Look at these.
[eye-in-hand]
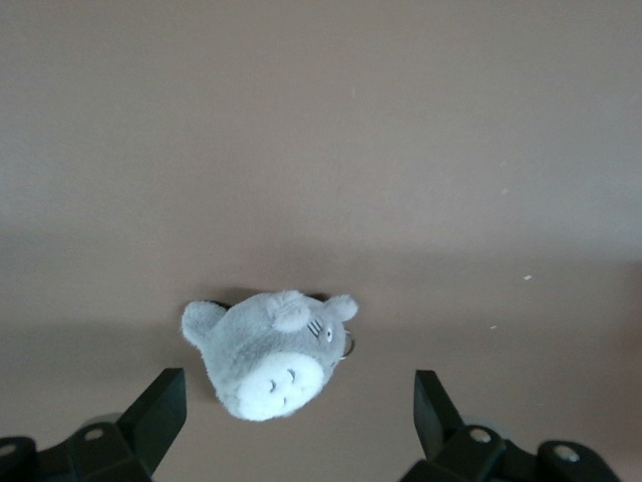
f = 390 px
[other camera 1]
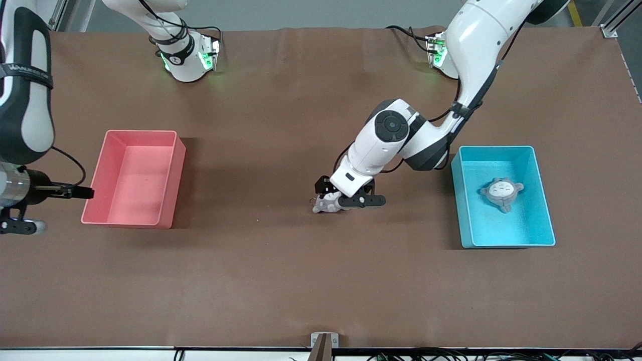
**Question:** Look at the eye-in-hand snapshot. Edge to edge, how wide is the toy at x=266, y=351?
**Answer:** 9.1 cm

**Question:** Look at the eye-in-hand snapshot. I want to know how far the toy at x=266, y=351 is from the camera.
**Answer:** 21.9 cm

